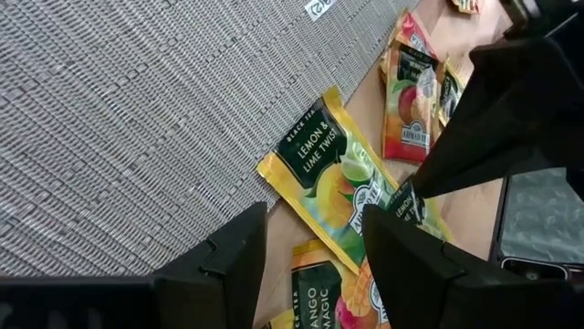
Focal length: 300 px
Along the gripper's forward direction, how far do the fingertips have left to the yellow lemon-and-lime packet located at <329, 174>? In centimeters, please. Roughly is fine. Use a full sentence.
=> Measured along the approach axis, the fingertips are short of the yellow lemon-and-lime packet located at <329, 174> by 4 centimeters.
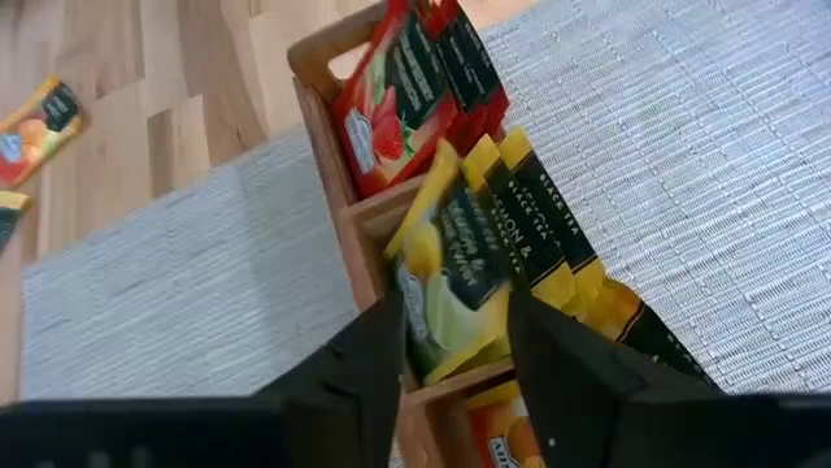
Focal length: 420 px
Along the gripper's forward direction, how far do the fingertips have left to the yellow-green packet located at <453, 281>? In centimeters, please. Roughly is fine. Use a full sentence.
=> Measured along the approach axis, the fingertips are short of the yellow-green packet located at <453, 281> by 3 centimeters.
